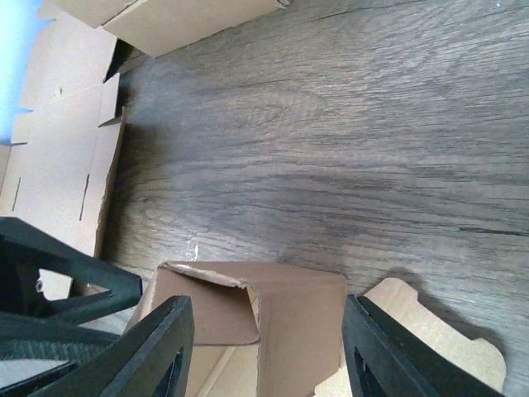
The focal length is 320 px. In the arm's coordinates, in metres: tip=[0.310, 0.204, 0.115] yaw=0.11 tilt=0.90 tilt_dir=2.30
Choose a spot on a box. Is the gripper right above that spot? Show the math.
Box: at (269, 318)
Where the gripper would land: (380, 300)
Error right in the image: about -0.017 m
Error up in the image: about -0.004 m
Image right, in the arm's axes = (cos(yaw), sin(yaw)) = (cos(0.11), sin(0.11)) = (0.994, 0.110)
Image up, in the arm's axes = (-sin(yaw), cos(yaw)) = (-0.110, 0.994)
Move = error right * image right + error up * image up = -0.017 * (0.994, 0.110) + (-0.004) * (-0.110, 0.994) = (-0.016, -0.006) m
Goal = tip + move = (0.310, 0.204) + (-0.016, -0.006) = (0.294, 0.198) m
Distance to move = sqrt((-0.016)^2 + (-0.006)^2) = 0.017 m
Lined up (within 0.02 m)? 0.017 < 0.02, so yes
